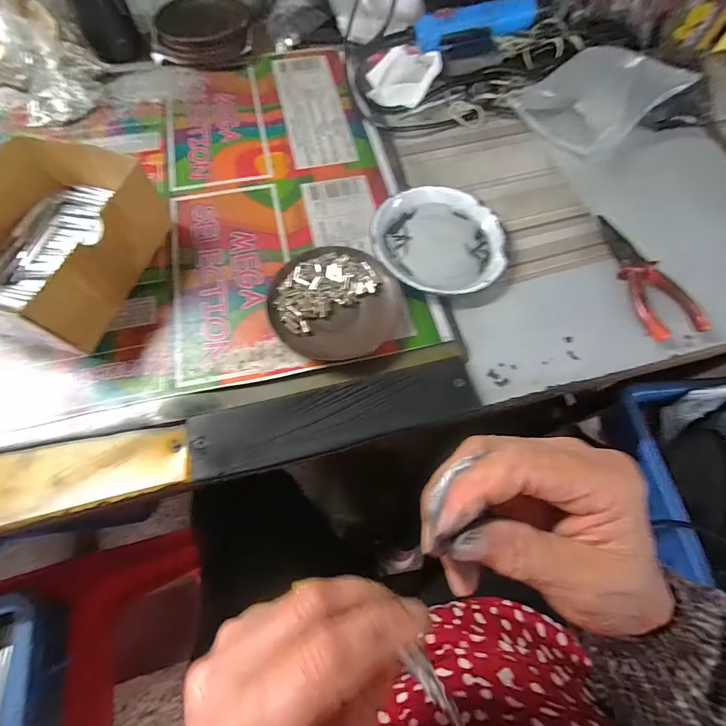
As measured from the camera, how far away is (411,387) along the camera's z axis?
0.293 m

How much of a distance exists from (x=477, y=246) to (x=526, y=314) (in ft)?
0.285

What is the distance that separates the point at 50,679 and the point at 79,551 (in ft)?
2.009

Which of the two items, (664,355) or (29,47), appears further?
(29,47)

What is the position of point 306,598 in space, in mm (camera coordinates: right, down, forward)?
(-22, 91, 138)

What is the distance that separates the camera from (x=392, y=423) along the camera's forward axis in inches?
11.03

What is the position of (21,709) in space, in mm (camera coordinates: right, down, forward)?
(-269, 272, 281)

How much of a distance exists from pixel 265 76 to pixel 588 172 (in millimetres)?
418

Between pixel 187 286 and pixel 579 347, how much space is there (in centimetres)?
36.6

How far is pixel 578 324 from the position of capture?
33.4 centimetres

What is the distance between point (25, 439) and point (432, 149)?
485mm

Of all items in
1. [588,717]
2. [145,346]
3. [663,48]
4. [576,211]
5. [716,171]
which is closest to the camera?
[588,717]

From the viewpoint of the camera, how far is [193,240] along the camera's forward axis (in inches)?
13.98

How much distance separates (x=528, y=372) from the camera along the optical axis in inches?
12.31

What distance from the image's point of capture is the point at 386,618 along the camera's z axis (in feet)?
0.432

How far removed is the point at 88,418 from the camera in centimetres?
27.7

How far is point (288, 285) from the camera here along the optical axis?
31.8cm

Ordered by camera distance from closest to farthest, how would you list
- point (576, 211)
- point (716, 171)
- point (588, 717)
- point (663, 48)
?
1. point (588, 717)
2. point (576, 211)
3. point (716, 171)
4. point (663, 48)

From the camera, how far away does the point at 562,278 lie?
35.1 cm

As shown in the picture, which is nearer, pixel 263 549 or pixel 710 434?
pixel 710 434

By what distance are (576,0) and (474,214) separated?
1.472 feet

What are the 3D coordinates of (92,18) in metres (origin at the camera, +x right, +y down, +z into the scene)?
(-0.323, -0.412, 0.426)

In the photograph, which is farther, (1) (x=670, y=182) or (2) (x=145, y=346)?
(1) (x=670, y=182)
